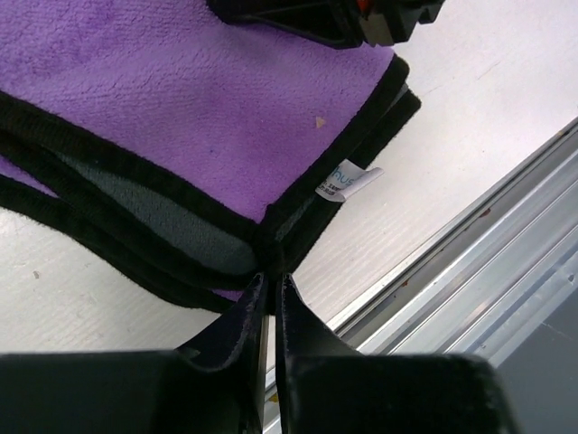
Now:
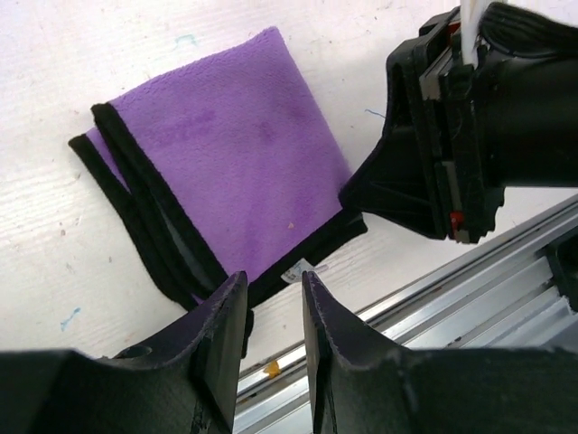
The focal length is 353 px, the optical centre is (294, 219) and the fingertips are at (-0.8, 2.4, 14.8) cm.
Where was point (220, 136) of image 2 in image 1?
[144, 42]
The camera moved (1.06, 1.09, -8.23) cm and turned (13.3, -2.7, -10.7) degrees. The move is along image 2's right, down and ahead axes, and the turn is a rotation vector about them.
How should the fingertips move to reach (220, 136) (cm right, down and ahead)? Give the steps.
Match in image 1: (144, 42)
Lens distortion: small, but the point shifts too little to triangulate reliably
Depth by eye ≈ 23.3 cm
Right of the camera = (x - centre x) · depth / focal length = (220 - 294) · 23.3 / 353 = -4.9 cm
Down from the camera = (y - centre y) · depth / focal length = (136 - 219) · 23.3 / 353 = -5.5 cm
From the fingertips = (right, down, depth) - fingertips = (-4.9, -5.5, 23.3) - (-0.8, 2.4, 14.8) = (-4.1, -7.9, 8.5) cm
Would the fingertips close on that exact spot? no
